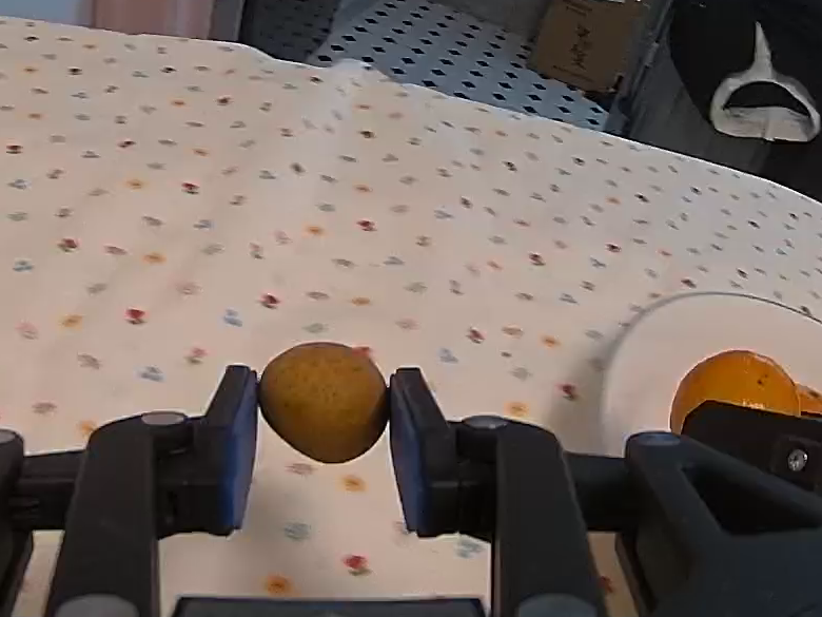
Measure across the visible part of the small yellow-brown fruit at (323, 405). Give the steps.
Actual size ~ 2.3 cm
Opposite edges: (323, 342), (323, 463)
Size in the image = 463 - 342 = 121 px
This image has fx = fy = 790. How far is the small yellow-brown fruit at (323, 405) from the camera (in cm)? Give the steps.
Depth = focal length * actual size / size in the image = 790 * 2.3 / 121 = 15.0 cm
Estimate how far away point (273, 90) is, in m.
0.43
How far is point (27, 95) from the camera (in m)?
0.39
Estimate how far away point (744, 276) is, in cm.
40.1
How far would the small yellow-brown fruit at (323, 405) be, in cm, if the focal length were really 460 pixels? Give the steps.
Depth = focal length * actual size / size in the image = 460 * 2.3 / 121 = 8.7 cm
